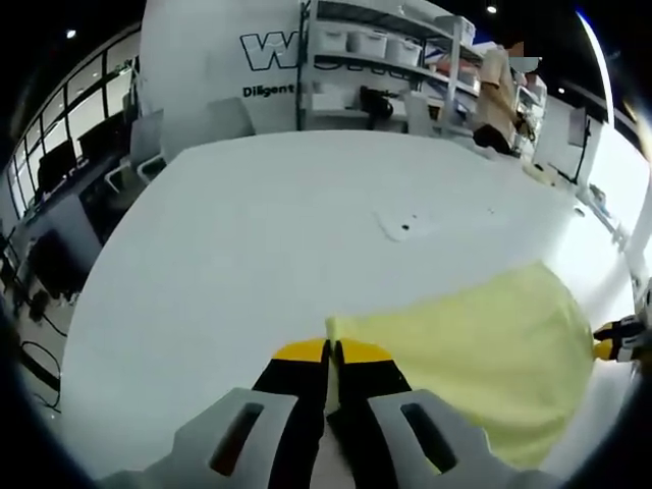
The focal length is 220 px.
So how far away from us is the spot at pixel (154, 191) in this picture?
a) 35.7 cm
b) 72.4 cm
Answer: a
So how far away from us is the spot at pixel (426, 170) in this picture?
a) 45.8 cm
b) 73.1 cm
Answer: a
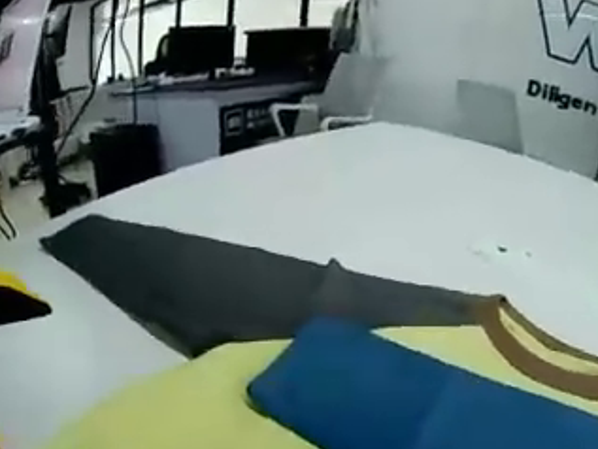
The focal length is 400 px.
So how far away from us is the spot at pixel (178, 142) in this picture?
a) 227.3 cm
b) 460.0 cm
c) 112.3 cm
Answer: a
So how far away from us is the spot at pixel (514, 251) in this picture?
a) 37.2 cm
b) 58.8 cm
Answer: a
